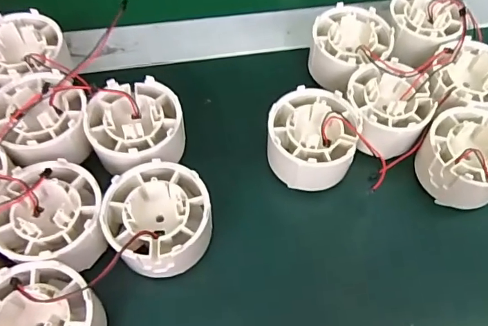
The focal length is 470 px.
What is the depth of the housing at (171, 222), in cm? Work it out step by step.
Opposite edges: (155, 160), (155, 279)
Actual size ≈ 6.1 cm
Apparent size = 279 - 160 = 119 px
Depth = focal length * actual size / apparent size = 470 * 6.1 / 119 = 24.1 cm
